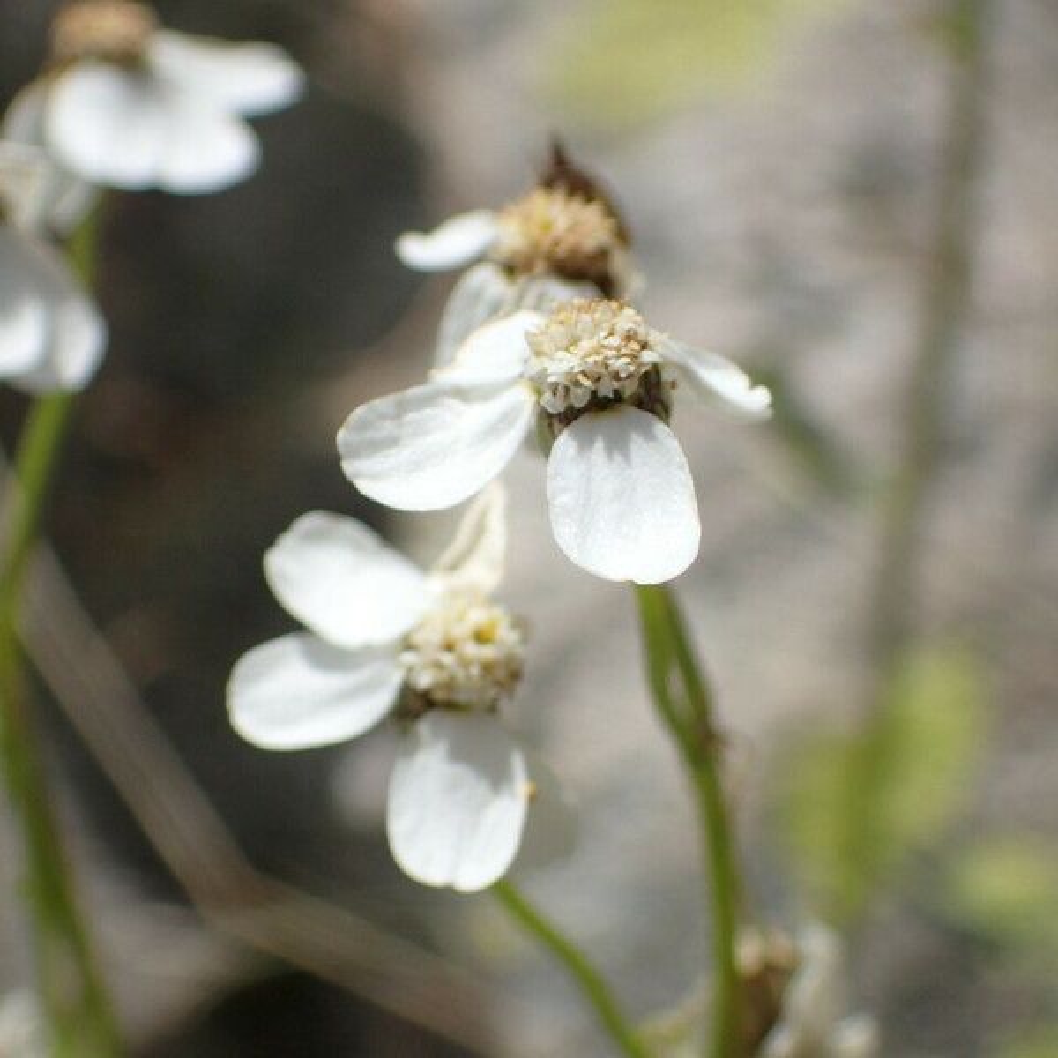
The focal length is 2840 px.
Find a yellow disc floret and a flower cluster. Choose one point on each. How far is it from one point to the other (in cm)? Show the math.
Yellow disc floret: pixel (464, 655), depth ~ 9.5 cm
Flower cluster: pixel (447, 457), depth ~ 8.8 cm
Offset across the image ~ 0.6 cm
Depth offset = 9.5 - 8.8 = 0.7 cm
Straight-line distance = sqrt(offset across the image**2 + depth offset**2) = sqrt(0.6**2 + 0.7**2) = 0.9 cm
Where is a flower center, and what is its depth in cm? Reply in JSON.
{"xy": [595, 360], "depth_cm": 8.8}
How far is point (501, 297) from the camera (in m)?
0.099
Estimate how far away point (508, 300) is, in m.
0.099
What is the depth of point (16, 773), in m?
0.107
